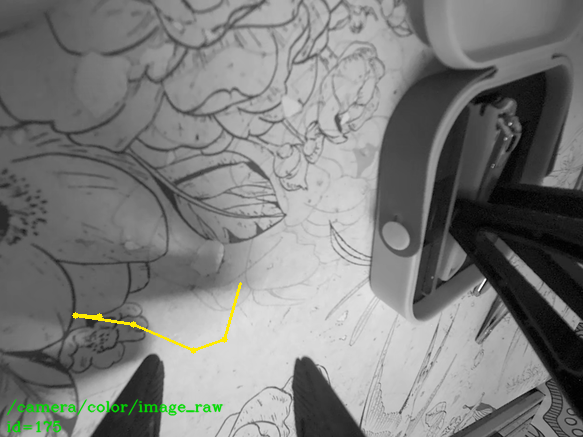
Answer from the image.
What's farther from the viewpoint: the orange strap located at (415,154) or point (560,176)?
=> Point (560,176).
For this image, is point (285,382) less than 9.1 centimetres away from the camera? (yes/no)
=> No.
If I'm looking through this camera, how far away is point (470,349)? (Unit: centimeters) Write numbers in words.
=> Thirty-one centimetres.
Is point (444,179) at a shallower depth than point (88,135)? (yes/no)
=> No.
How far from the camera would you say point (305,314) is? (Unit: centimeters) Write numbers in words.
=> Fourteen centimetres.
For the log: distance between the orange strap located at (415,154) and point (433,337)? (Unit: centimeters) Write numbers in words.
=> Seventeen centimetres.
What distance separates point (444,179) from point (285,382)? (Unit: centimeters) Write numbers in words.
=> Eleven centimetres.
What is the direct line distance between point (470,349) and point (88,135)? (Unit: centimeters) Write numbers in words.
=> Thirty-four centimetres.
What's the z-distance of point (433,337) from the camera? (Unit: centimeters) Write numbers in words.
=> Twenty-five centimetres.
